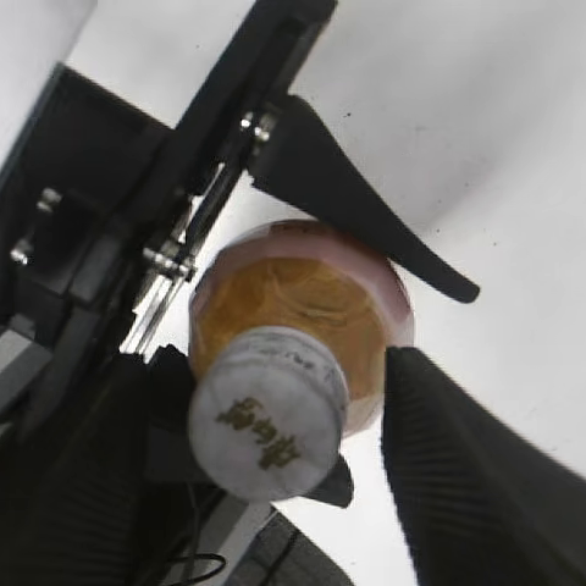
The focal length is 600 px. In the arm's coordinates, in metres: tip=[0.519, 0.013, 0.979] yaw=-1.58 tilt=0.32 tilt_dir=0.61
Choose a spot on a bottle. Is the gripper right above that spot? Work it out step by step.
Bottle: at (299, 310)
Spot straight below the gripper: (265, 396)
Offset right in the picture ≈ 0.004 m
Offset up in the picture ≈ 0.012 m
Picture right, in the arm's axes = (cos(yaw), sin(yaw)) = (cos(-1.58), sin(-1.58)) = (-0.009, -1.000)
Picture up, in the arm's axes = (-sin(yaw), cos(yaw)) = (1.000, -0.009)
Move = offset right × picture right + offset up × picture up = 0.004 × (-0.009, -1.000) + 0.012 × (1.000, -0.009) = (0.012, -0.004) m
New position = tip + move = (0.519, 0.013) + (0.012, -0.004) = (0.531, 0.009) m
Distance to move = √(0.012² + (-0.004)²) = 0.013 m
Lined up (within 0.02 m)? 0.013 < 0.02, so yes
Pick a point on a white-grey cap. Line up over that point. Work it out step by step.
White-grey cap: at (270, 402)
Spot straight below the gripper: (265, 396)
Offset right in the picture ≈ 0.003 m
Offset up in the picture ≈ 0.005 m
Picture right, in the arm's axes = (cos(yaw), sin(yaw)) = (cos(-1.58), sin(-1.58)) = (-0.009, -1.000)
Picture up, in the arm's axes = (-sin(yaw), cos(yaw)) = (1.000, -0.009)
Move = offset right × picture right + offset up × picture up = 0.003 × (-0.009, -1.000) + 0.005 × (1.000, -0.009) = (0.005, -0.003) m
New position = tip + move = (0.519, 0.013) + (0.005, -0.003) = (0.524, 0.010) m
Distance to move = √(0.005² + (-0.003)²) = 0.006 m
Already lined up (within 0.02 m)? 0.006 < 0.02, so yes
